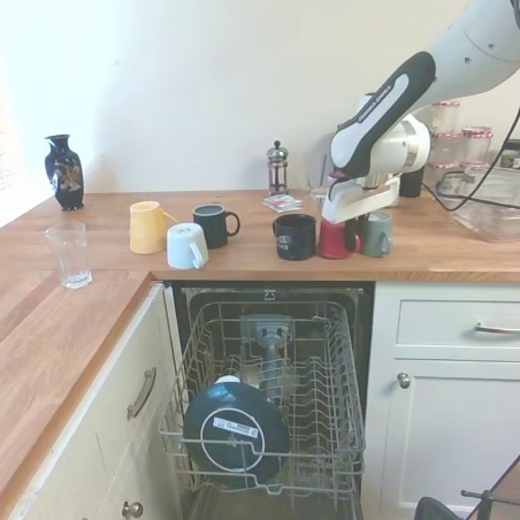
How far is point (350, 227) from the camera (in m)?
1.006
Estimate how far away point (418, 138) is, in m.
0.794
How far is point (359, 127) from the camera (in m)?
0.756
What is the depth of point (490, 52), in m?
0.576
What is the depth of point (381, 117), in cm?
70.8
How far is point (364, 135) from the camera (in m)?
0.747
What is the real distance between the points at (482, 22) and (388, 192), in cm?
46.8
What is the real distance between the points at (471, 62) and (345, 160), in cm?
24.0
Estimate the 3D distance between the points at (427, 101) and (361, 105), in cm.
22.2
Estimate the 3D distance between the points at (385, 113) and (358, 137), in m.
0.070
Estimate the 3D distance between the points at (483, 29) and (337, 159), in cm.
29.3
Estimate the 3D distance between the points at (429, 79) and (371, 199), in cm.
36.6
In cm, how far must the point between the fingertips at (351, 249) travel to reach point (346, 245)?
1.5
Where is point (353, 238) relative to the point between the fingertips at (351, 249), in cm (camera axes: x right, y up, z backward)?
-0.4, 2.3, 3.4
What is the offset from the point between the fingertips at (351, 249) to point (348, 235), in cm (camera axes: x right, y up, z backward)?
-1.4, 3.1, 2.4
